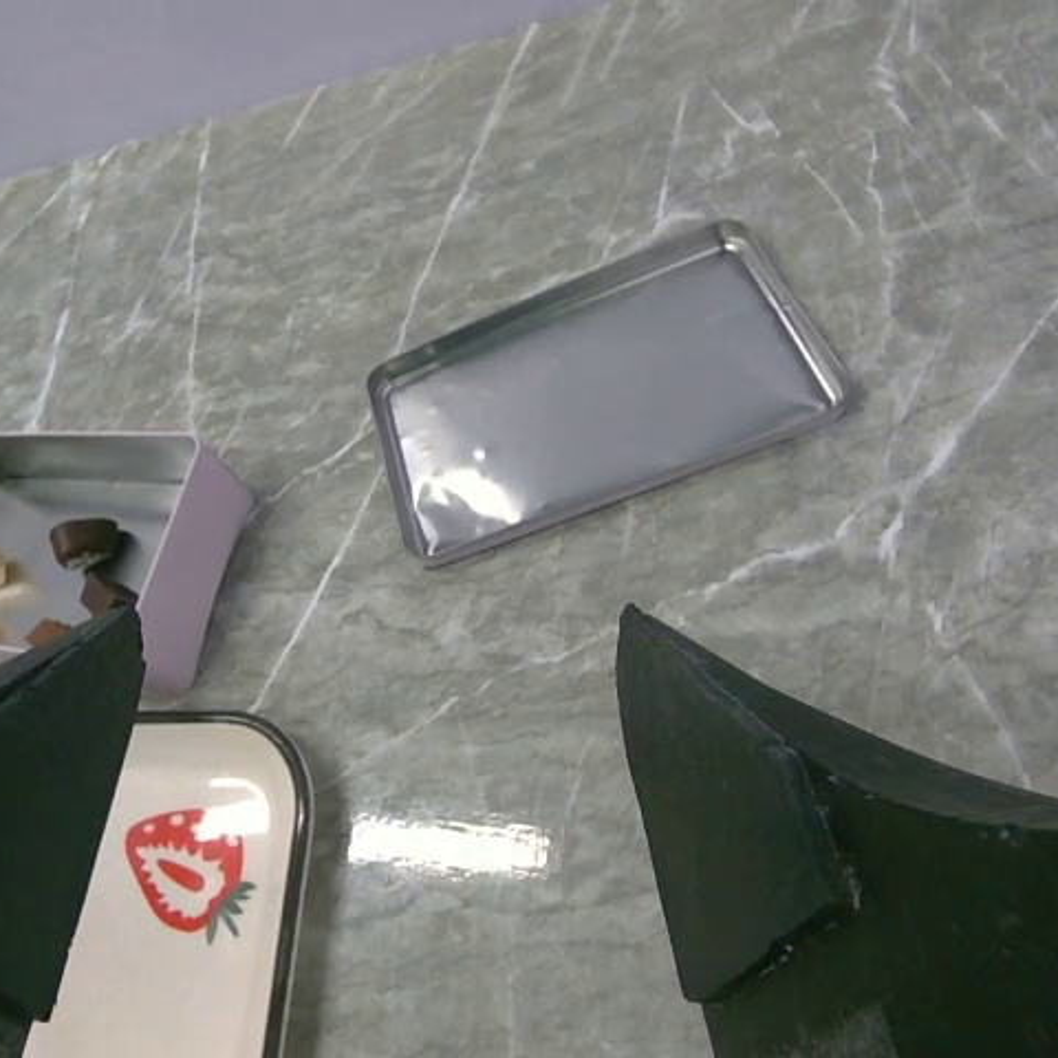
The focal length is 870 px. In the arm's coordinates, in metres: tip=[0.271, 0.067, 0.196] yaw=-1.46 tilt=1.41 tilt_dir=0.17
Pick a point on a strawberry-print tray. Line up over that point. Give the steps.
Strawberry-print tray: at (179, 968)
Spot straight below the gripper: (600, 831)
Error right in the picture ~ -0.165 m
Error up in the picture ~ -0.042 m
Picture right, in the arm's axes = (cos(yaw), sin(yaw)) = (cos(-1.46), sin(-1.46)) = (0.111, -0.994)
Picture up, in the arm's axes = (-sin(yaw), cos(yaw)) = (0.994, 0.111)
Move = error right * picture right + error up * picture up = -0.165 * (0.111, -0.994) + (-0.042) * (0.994, 0.111) = (-0.060, 0.159) m
Goal = tip + move = (0.271, 0.067) + (-0.060, 0.159) = (0.211, 0.226) m
Distance to move = sqrt((-0.060)**2 + 0.159**2) = 0.170 m
Lined up already (within 0.02 m)? 0.170 >= 0.02, so no
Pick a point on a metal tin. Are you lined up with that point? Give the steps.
Metal tin: at (3, 490)
Spot straight below the gripper: (600, 831)
Error right in the picture ~ -0.327 m
Error up in the picture ~ 0.210 m
Picture right, in the arm's axes = (cos(yaw), sin(yaw)) = (cos(-1.46), sin(-1.46)) = (0.111, -0.994)
Picture up, in the arm's axes = (-sin(yaw), cos(yaw)) = (0.994, 0.111)
Move = error right * picture right + error up * picture up = -0.327 * (0.111, -0.994) + 0.210 * (0.994, 0.111) = (0.172, 0.348) m
Goal = tip + move = (0.271, 0.067) + (0.172, 0.348) = (0.443, 0.415) m
Distance to move = sqrt(0.172**2 + 0.348**2) = 0.388 m
Lined up (within 0.02 m)? 0.388 >= 0.02, so no
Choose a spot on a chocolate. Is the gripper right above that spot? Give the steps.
Chocolate: at (82, 541)
Spot straight below the gripper: (600, 831)
Error right in the picture ~ -0.239 m
Error up in the picture ~ 0.150 m
Picture right, in the arm's axes = (cos(yaw), sin(yaw)) = (cos(-1.46), sin(-1.46)) = (0.111, -0.994)
Picture up, in the arm's axes = (-sin(yaw), cos(yaw)) = (0.994, 0.111)
Move = error right * picture right + error up * picture up = -0.239 * (0.111, -0.994) + 0.150 * (0.994, 0.111) = (0.123, 0.254) m
Goal = tip + move = (0.271, 0.067) + (0.123, 0.254) = (0.394, 0.321) m
Distance to move = sqrt(0.123**2 + 0.254**2) = 0.282 m
Lined up (within 0.02 m)? 0.282 >= 0.02, so no
